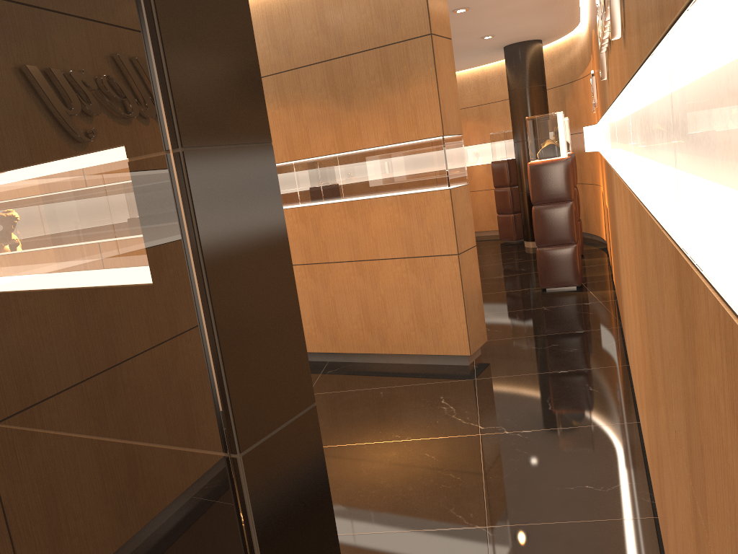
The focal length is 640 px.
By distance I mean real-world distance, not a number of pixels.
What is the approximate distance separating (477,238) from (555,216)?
5.75m

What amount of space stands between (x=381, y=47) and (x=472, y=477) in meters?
3.27

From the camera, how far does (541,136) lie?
23.4 feet

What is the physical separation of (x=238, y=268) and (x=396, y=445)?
2390 millimetres

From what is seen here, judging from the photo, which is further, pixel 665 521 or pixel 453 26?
pixel 453 26

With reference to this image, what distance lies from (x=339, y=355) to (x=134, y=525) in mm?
4407

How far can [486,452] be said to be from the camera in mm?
3675

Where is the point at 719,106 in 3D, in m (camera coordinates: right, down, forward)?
(0.43, -0.21, 0.78)

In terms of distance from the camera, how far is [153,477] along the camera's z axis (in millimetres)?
1535

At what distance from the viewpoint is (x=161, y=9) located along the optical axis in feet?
5.46

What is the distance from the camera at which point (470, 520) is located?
3019mm

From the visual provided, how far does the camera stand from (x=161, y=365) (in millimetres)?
1596

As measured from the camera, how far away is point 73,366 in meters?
1.33

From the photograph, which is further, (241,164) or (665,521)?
(665,521)

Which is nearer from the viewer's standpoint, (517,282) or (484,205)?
(517,282)

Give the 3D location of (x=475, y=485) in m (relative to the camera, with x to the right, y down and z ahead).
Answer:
(0.55, 1.09, 3.34)

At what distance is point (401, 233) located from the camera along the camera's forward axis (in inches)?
205

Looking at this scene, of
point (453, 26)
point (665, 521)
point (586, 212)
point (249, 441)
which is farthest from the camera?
point (586, 212)

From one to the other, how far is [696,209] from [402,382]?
416 centimetres

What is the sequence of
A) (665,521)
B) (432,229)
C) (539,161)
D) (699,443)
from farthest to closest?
1. (539,161)
2. (432,229)
3. (665,521)
4. (699,443)

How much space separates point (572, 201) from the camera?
7.16 meters

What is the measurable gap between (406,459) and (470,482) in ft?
1.63

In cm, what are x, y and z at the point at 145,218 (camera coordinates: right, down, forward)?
(-56, -14, 159)
